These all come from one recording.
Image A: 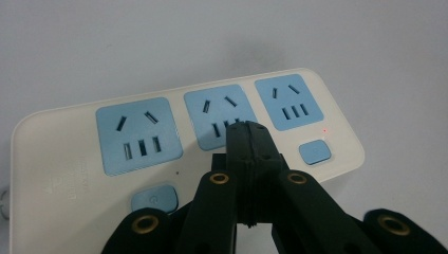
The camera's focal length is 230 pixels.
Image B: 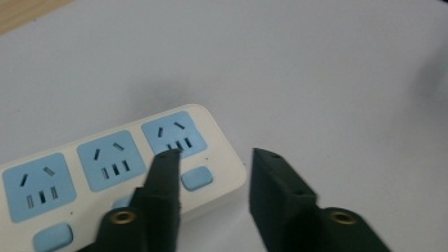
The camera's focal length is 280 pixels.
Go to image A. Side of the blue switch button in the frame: right.
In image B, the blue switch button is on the left.
